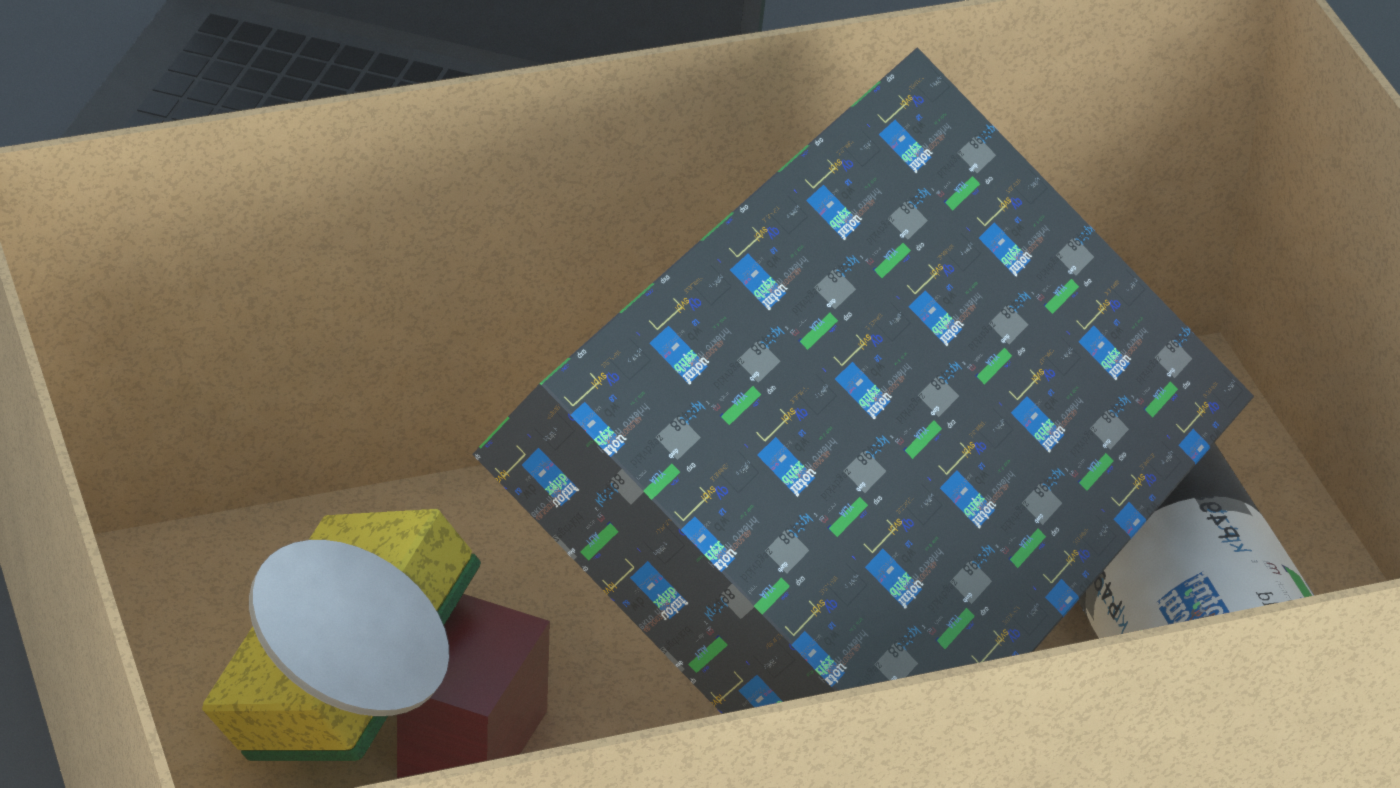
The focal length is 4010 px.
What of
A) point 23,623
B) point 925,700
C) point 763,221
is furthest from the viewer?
point 23,623

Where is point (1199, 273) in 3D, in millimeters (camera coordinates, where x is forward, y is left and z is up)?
(1917, -239, 58)

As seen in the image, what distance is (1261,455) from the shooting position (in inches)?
73.91

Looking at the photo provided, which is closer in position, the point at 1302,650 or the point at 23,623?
the point at 1302,650

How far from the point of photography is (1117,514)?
161.7cm

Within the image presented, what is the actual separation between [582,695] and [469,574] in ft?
0.289

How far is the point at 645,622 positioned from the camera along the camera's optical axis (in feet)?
5.027

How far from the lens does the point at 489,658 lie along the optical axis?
65.79 inches

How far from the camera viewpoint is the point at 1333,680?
1509 millimetres

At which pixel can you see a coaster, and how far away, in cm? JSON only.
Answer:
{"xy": [348, 628], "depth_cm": 161.2}

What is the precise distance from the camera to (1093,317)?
1.669m

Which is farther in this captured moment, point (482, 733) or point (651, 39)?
point (651, 39)

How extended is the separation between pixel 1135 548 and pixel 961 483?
15.4 cm

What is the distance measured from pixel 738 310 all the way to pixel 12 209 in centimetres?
32.2

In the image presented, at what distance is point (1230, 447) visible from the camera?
1881 mm

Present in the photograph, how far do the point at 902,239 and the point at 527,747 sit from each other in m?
0.274

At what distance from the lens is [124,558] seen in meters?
1.786

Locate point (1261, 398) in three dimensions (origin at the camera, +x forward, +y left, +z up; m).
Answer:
(1.909, -0.267, -0.002)

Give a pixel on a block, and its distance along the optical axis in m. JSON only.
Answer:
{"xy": [480, 691], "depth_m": 1.656}
